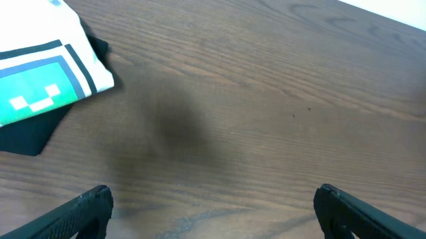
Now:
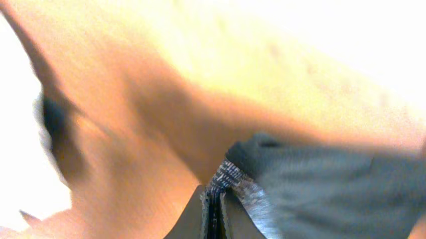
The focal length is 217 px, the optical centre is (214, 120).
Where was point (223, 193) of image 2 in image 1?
on the gripper
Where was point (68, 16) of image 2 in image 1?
out of view
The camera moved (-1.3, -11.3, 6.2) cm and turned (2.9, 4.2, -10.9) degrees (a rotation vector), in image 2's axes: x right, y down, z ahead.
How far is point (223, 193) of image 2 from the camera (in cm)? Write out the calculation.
In image 1: it moves with the camera, so can't triangulate
Depth: about 8.1 cm
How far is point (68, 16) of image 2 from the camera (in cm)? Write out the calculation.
In image 1: out of view, so can't triangulate
Depth: about 27.2 cm
